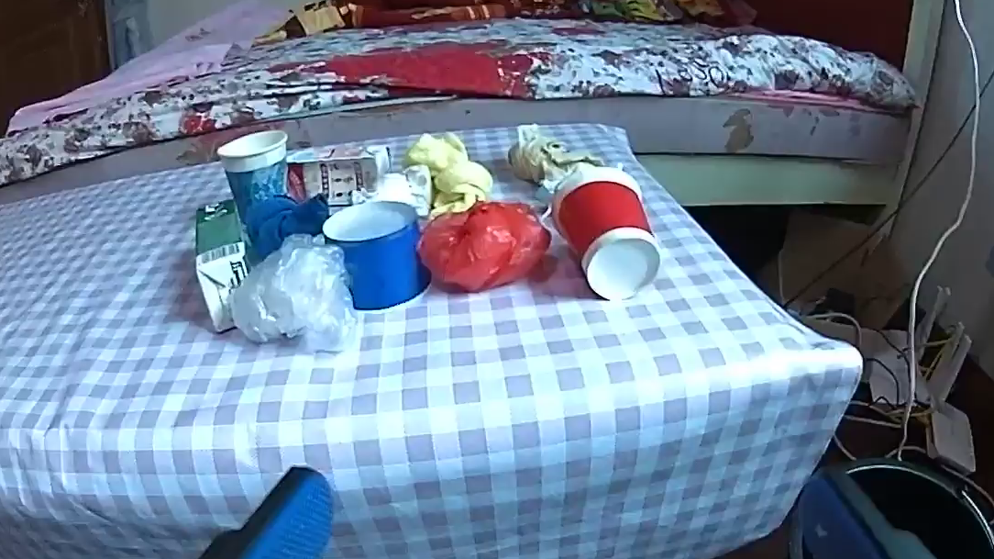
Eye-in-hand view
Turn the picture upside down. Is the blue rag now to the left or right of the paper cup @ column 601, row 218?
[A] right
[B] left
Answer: A
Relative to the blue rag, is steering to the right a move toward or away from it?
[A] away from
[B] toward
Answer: A
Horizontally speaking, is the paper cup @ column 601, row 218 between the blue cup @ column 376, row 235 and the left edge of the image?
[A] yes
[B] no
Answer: B
